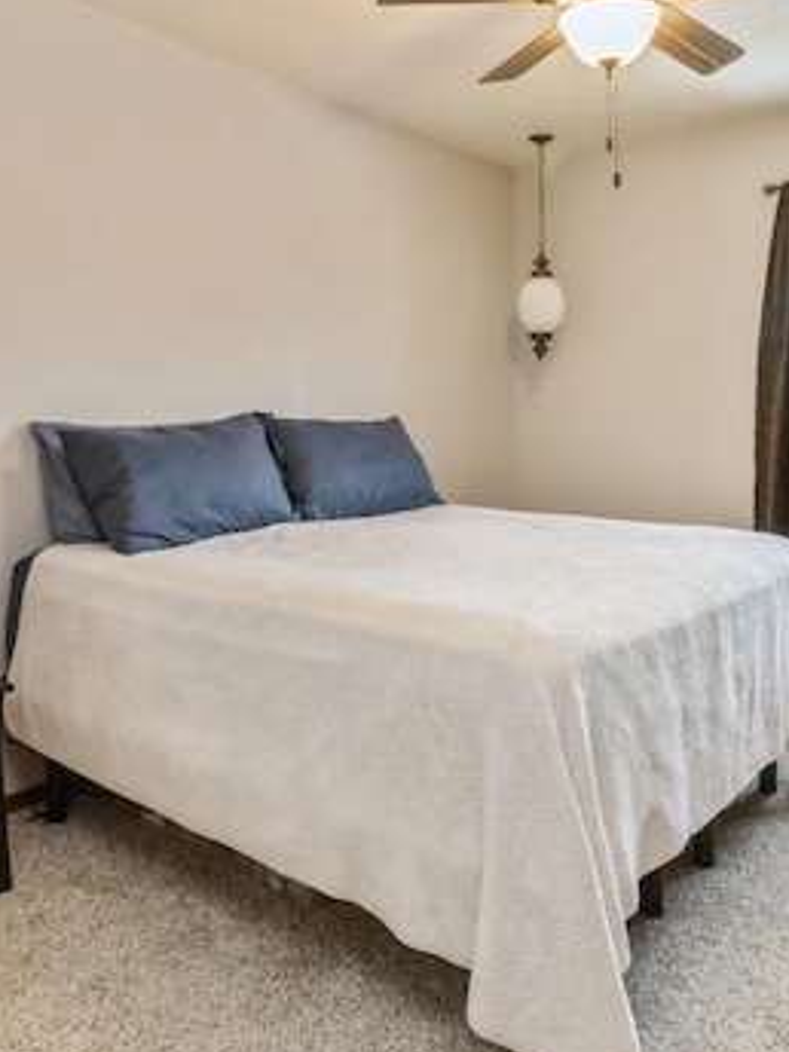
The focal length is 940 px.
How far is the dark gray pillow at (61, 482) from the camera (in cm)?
280.3
